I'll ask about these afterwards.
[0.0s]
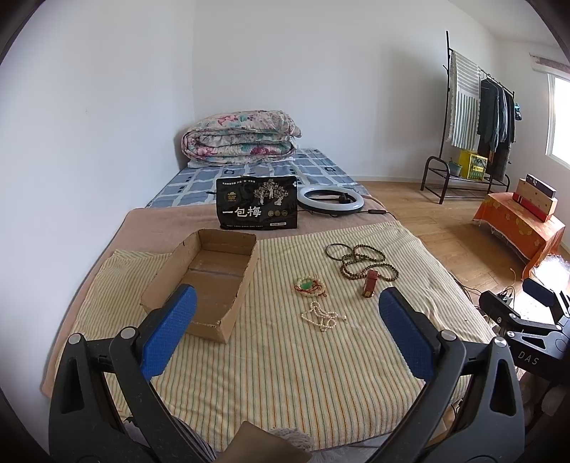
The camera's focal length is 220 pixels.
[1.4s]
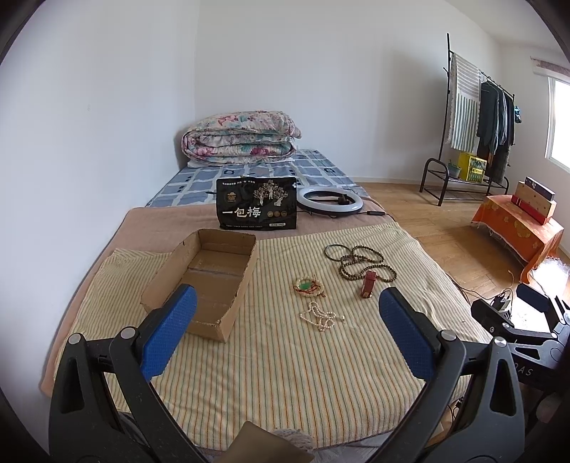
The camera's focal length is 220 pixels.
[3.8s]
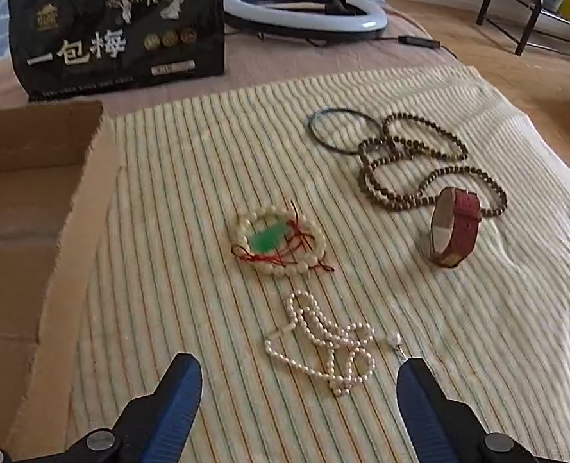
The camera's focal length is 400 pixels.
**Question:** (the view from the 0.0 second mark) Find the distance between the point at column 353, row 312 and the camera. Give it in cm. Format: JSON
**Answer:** {"value_cm": 38.9}

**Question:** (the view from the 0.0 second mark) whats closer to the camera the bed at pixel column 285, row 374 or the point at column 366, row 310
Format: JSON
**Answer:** {"value": "bed at pixel column 285, row 374"}

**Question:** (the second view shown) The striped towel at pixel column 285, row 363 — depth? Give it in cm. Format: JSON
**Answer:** {"value_cm": 30.1}

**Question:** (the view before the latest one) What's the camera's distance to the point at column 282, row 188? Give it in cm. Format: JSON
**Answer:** {"value_cm": 62.3}

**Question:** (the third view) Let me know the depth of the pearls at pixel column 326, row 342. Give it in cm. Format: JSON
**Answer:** {"value_cm": 23.3}

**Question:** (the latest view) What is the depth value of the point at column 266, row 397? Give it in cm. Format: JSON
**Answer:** {"value_cm": 20.8}

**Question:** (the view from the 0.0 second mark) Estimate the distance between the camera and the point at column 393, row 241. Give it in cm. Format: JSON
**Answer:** {"value_cm": 57.9}

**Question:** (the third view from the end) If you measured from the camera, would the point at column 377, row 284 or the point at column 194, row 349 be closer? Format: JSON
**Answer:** {"value": "point at column 194, row 349"}

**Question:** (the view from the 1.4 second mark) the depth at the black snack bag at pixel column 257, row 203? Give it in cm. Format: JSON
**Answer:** {"value_cm": 63.1}

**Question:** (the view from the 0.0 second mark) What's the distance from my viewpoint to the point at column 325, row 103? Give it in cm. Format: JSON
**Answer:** {"value_cm": 163.2}

